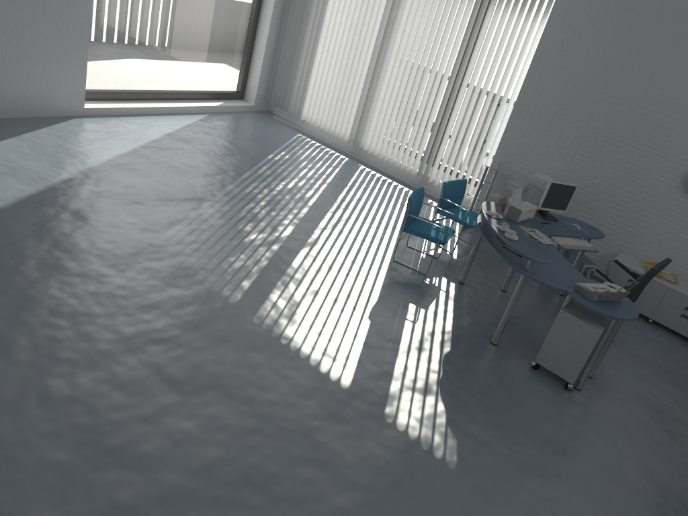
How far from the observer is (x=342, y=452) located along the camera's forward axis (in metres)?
3.65

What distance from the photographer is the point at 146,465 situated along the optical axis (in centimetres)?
318

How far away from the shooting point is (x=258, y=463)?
3.39m

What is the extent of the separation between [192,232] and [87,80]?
3.57m

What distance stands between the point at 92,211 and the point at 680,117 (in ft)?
19.9

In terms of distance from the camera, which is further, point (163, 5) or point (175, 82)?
point (175, 82)

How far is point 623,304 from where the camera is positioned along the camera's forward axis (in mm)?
4864

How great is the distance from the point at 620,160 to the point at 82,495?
20.8ft

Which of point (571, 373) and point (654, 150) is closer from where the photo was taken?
point (571, 373)

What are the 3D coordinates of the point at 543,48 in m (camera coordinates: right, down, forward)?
(2.37, -2.48, 7.07)

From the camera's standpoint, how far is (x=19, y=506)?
9.18ft

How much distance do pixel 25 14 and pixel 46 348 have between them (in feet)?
14.9

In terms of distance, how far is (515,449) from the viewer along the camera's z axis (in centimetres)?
409

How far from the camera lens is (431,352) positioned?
489 centimetres

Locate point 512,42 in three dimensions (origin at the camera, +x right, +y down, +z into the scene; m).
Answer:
(2.23, -2.84, 7.85)

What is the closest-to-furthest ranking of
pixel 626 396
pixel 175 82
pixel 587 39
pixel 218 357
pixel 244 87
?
pixel 218 357
pixel 626 396
pixel 587 39
pixel 175 82
pixel 244 87

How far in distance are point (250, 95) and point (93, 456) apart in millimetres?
7692

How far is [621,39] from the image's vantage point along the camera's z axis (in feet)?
21.5

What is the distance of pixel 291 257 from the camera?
5.71 m

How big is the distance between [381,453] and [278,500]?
2.59ft

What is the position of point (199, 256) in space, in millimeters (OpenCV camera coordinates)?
(-1281, -15, 5273)

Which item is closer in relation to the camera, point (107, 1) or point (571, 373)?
point (571, 373)

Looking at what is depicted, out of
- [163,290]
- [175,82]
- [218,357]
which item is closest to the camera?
[218,357]
